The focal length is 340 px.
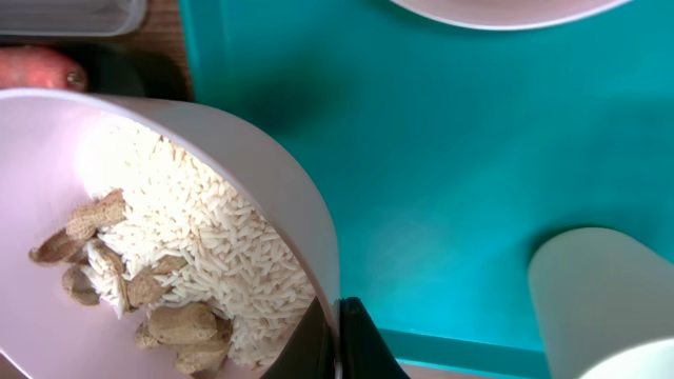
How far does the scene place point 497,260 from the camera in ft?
0.65

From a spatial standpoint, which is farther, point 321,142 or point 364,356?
point 321,142

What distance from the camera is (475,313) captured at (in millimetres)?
218

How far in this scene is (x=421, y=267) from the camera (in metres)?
0.21

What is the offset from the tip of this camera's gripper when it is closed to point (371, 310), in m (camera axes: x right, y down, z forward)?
(0.024, 0.049, 0.141)

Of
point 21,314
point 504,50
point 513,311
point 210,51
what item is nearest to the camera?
point 21,314

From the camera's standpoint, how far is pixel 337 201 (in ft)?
0.68

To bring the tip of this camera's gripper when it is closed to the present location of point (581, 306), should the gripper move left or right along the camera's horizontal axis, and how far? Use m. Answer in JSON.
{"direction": "right", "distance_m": 0.097}

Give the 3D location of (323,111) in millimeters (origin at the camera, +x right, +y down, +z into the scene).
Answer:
(-8, -43, 185)

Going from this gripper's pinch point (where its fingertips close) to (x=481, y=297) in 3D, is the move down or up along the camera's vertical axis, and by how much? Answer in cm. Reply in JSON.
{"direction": "down", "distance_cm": 3.3}

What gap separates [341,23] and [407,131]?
62 mm

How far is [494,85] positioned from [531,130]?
0.095 feet

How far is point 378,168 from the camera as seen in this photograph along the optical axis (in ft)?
0.63

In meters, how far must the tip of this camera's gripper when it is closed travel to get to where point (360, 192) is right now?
0.11

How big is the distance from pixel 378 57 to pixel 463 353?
194 millimetres

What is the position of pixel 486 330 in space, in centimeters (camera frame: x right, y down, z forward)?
(9.7, 9.1, 22.2)

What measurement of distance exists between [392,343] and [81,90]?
249mm

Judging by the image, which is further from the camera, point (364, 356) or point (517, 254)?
point (517, 254)

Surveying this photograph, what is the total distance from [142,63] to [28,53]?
55 mm

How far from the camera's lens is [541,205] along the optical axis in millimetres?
180

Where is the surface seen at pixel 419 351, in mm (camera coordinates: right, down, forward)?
(55, 109, 231)

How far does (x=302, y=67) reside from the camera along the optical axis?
0.18m

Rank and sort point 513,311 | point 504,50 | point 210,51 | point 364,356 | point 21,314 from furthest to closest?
1. point 513,311
2. point 210,51
3. point 504,50
4. point 21,314
5. point 364,356

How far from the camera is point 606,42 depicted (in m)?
0.14

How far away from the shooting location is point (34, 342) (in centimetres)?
11.3

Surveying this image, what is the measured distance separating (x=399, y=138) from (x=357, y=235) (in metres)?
0.07
